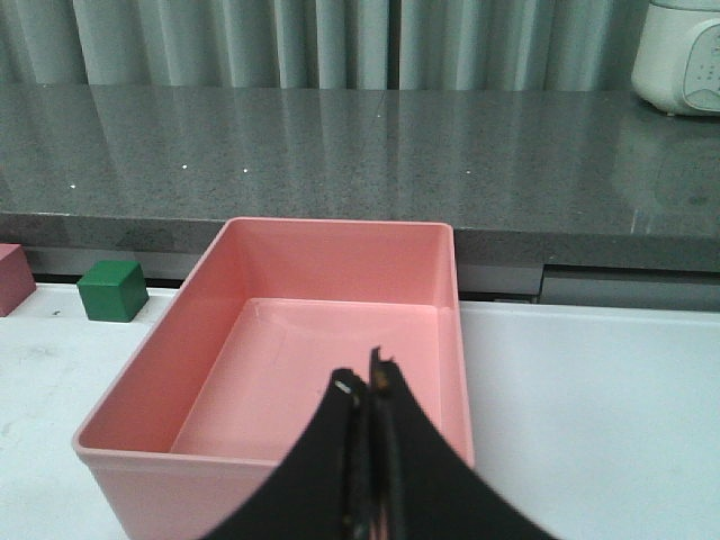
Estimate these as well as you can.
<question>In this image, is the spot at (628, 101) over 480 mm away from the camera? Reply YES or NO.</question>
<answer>YES.</answer>
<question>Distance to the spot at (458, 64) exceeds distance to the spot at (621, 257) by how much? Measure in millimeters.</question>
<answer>532 mm.</answer>
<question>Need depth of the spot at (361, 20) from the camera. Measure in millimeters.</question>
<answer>1104 mm.</answer>
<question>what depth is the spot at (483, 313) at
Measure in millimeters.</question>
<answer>613 mm.</answer>
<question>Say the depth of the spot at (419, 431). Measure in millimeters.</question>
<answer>86 mm.</answer>
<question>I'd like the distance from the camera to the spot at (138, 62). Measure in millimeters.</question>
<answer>1224 mm.</answer>
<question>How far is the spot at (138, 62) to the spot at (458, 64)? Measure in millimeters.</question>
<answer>691 mm.</answer>
